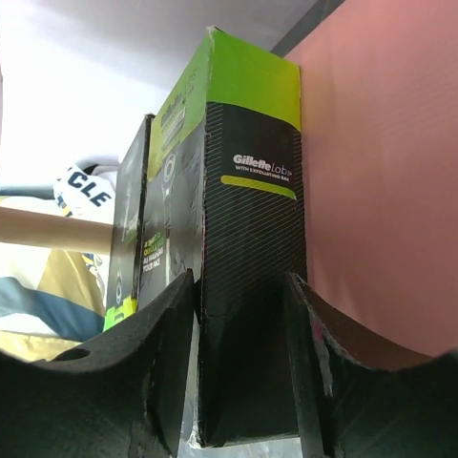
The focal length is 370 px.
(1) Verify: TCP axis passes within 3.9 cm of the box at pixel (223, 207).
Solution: yes
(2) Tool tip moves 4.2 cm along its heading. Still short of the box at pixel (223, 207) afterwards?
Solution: no
